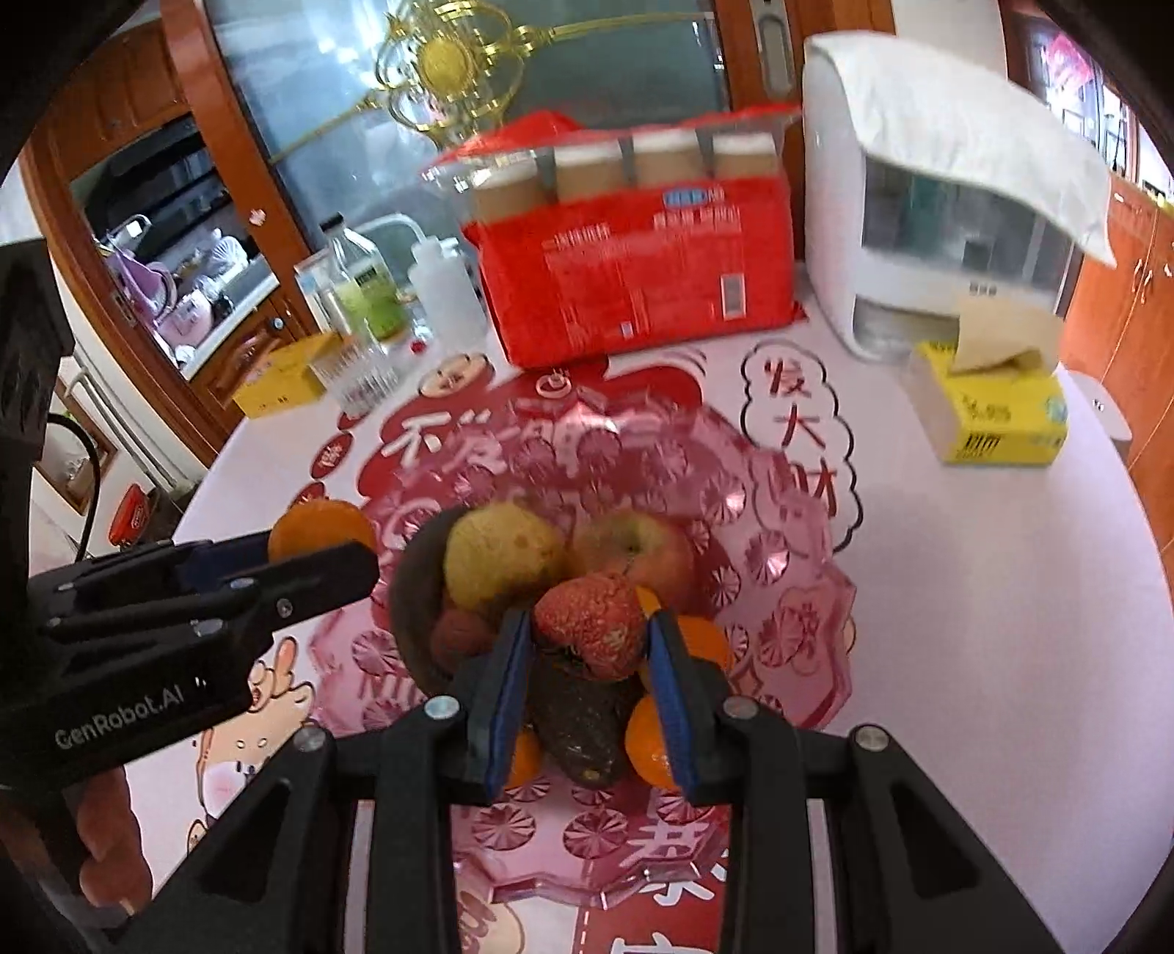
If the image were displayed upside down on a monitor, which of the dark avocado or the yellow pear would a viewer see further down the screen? The yellow pear.
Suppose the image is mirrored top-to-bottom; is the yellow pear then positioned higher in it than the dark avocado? No.
